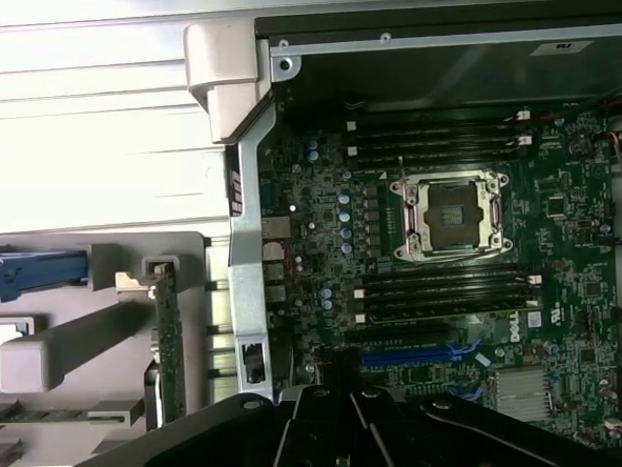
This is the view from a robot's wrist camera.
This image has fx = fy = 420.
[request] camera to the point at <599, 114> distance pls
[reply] ~354 mm
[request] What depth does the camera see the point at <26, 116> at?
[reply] ~368 mm
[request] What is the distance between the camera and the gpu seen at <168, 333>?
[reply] ~309 mm
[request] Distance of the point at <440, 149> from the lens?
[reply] ~348 mm
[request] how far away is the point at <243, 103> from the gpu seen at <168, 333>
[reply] ~189 mm
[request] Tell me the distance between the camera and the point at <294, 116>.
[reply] ~336 mm
